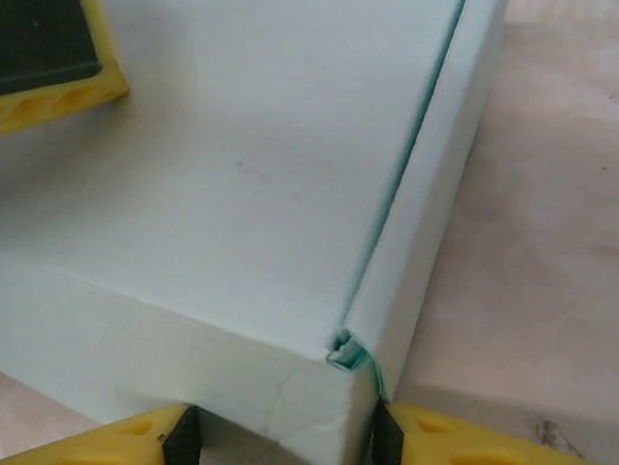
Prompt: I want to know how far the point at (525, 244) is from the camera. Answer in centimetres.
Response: 11.2

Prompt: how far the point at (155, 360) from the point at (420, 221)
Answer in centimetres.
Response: 5.4

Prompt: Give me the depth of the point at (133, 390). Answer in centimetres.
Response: 9.3

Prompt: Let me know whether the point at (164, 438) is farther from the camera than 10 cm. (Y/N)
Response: N.

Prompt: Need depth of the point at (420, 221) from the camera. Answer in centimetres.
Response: 8.0

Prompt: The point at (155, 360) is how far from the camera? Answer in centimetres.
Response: 8.4

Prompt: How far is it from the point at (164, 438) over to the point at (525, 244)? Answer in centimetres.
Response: 9.0

